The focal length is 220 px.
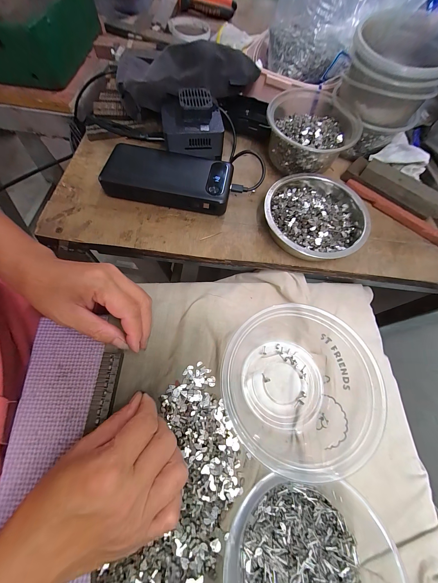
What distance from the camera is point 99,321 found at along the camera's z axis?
7.98 inches

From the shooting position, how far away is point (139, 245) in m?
0.26

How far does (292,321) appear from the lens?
0.849 ft

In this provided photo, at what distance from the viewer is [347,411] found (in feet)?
0.79

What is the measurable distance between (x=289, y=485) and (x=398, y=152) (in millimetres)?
411

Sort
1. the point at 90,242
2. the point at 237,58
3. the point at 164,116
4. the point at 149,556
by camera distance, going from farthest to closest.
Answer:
the point at 237,58 > the point at 164,116 > the point at 90,242 > the point at 149,556

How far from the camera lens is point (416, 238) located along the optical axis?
28.8 centimetres

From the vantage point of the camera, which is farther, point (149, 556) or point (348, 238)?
point (348, 238)

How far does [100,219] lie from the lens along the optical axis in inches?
10.70

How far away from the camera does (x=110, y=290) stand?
0.625 ft

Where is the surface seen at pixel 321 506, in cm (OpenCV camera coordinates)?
(8.8, 18.5, 19.0)

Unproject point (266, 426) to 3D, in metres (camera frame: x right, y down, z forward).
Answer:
(0.047, 0.135, 0.221)

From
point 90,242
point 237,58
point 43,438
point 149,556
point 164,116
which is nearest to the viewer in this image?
point 149,556

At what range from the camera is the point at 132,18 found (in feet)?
2.23

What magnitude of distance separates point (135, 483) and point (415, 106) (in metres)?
0.47

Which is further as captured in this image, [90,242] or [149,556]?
[90,242]

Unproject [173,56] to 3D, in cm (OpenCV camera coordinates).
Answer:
(-6.0, -30.7, 28.9)

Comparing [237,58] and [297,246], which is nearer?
[297,246]

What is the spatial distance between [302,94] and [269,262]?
0.774 ft

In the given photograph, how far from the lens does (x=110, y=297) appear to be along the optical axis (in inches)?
7.46

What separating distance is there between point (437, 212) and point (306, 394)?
0.912 feet

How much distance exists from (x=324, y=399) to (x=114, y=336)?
0.749 ft

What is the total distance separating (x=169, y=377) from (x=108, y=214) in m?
0.21
